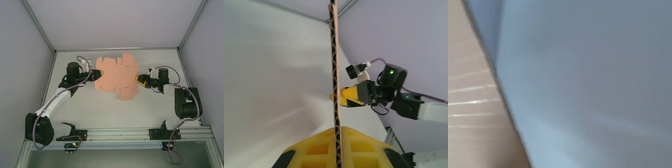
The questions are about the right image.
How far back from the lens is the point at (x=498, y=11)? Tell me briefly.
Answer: Looks like 783 millimetres.
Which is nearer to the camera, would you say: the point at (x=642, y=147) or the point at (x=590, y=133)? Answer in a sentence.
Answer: The point at (x=642, y=147) sits closer.
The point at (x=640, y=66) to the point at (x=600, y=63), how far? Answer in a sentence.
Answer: I get 54 millimetres.
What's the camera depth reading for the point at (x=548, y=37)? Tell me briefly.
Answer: 383 millimetres.
